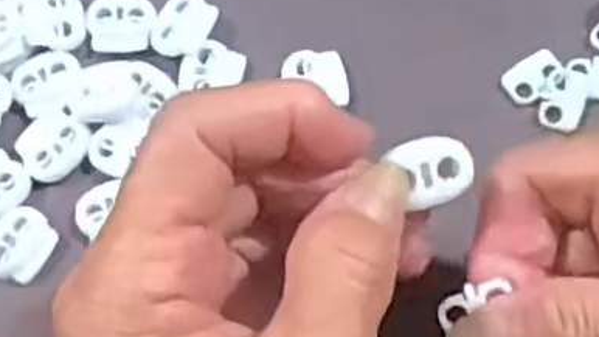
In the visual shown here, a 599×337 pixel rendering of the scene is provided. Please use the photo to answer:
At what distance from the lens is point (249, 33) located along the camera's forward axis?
31.82 inches

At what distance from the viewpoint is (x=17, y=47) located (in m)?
0.290

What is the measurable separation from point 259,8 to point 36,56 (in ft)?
1.699

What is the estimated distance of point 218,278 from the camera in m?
0.193

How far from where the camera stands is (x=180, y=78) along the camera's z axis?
0.939 ft

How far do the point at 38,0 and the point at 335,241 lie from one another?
0.160 m

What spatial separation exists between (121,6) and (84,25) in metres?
0.013

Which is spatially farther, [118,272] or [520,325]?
[520,325]

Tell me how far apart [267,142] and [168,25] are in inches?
4.41

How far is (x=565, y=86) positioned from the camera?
0.277 m

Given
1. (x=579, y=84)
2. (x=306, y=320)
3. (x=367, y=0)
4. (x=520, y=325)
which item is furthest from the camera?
(x=367, y=0)

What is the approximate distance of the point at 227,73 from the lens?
287mm

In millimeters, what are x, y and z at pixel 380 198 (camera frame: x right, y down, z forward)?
(18, 6, 202)

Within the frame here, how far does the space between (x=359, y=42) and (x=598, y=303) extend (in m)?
0.612

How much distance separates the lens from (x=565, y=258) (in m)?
0.224

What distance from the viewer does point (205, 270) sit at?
0.189m

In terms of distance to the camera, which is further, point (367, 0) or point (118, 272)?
point (367, 0)

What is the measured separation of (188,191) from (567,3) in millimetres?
586

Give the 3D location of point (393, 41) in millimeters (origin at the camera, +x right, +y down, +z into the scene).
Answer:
(80, -108, 785)

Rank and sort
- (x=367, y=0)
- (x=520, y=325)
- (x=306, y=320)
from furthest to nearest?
1. (x=367, y=0)
2. (x=520, y=325)
3. (x=306, y=320)

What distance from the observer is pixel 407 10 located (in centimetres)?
77.6

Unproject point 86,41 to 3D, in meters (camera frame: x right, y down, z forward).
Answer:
(-0.068, -0.041, 0.295)
